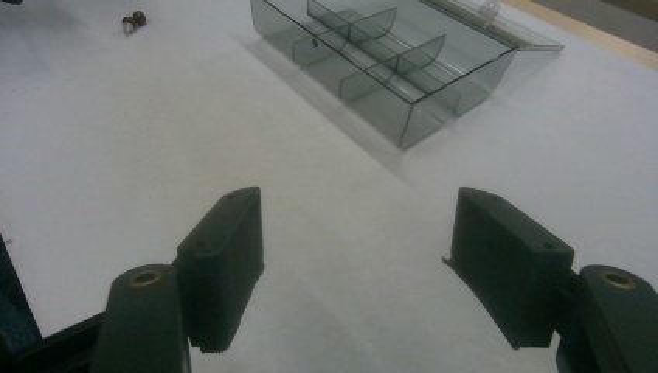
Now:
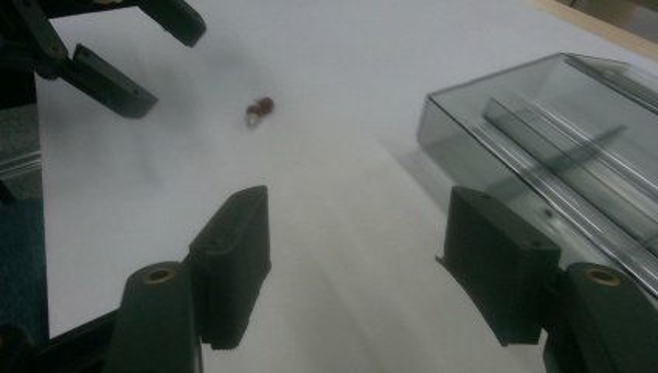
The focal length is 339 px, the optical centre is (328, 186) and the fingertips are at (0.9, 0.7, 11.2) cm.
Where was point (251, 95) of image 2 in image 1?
[124, 9]
